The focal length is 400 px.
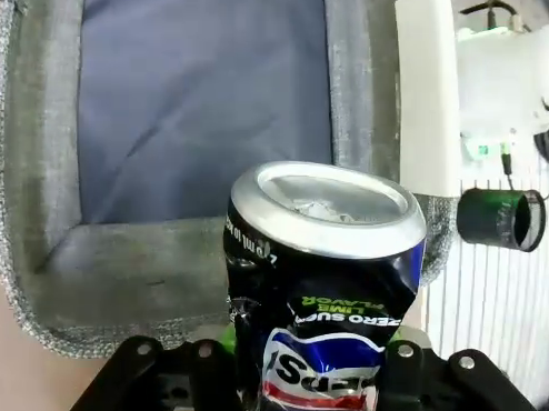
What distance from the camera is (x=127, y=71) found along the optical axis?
0.710ft

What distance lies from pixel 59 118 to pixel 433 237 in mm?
220

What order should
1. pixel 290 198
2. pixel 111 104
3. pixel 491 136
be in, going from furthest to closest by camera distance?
pixel 491 136
pixel 111 104
pixel 290 198

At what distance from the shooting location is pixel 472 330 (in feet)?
1.76

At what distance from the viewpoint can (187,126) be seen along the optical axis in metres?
0.23

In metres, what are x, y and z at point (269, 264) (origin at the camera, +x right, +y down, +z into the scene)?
(-0.001, 0.012, 0.083)

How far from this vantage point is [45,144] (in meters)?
0.19

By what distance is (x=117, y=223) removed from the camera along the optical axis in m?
0.22

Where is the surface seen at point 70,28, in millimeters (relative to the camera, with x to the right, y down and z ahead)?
(-118, -102, 196)

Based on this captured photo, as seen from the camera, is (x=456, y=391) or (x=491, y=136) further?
(x=491, y=136)

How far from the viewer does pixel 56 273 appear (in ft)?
0.59

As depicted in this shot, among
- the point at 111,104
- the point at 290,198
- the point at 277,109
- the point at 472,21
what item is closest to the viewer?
the point at 290,198

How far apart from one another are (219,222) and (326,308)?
0.533ft

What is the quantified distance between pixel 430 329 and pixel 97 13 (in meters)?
0.51

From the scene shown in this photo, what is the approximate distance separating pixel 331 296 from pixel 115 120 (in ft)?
0.60

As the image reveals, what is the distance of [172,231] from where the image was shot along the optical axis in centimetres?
22.8

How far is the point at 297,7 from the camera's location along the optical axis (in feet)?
0.83

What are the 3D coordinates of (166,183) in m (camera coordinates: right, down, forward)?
(-0.063, -0.013, 0.230)

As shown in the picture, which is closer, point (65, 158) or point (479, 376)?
point (479, 376)

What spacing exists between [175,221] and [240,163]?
0.05m

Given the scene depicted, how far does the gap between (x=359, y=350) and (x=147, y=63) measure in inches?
7.82

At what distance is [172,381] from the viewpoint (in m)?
0.10

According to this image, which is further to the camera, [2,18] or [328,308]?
[2,18]
